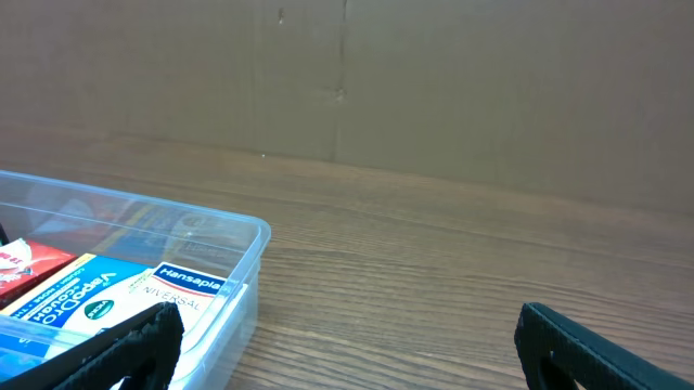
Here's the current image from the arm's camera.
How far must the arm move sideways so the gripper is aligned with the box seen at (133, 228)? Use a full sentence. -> The left/right gap between the gripper fingers and the box seen at (133, 228) measures 187 millimetres to the left.
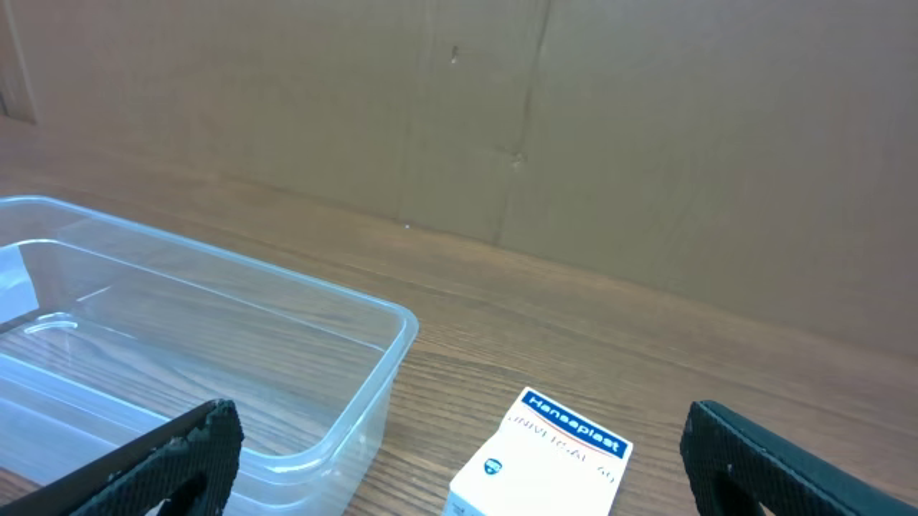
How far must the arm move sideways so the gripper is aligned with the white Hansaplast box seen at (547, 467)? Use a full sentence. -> The left/right gap between the gripper fingers and the white Hansaplast box seen at (547, 467) measures 53 millimetres to the right.
